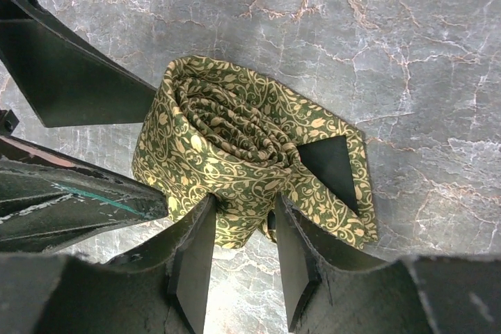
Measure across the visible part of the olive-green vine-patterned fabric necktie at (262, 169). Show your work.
Real size ~ 12.5 cm
Edge pixels: (146, 119), (374, 217)
Size in pixels = sqrt((374 - 146)**2 + (217 - 119)**2) = 248 px
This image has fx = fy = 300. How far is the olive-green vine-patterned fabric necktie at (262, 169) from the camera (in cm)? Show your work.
Distance = focal length * real size / size in pixels = 300 * 12.5 / 248 = 15.1 cm
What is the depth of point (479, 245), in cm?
13.9
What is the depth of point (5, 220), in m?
0.105
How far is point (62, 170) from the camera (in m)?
0.101
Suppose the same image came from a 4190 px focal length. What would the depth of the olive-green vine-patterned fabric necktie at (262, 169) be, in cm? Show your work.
Distance = focal length * real size / size in pixels = 4190 * 12.5 / 248 = 211.2 cm
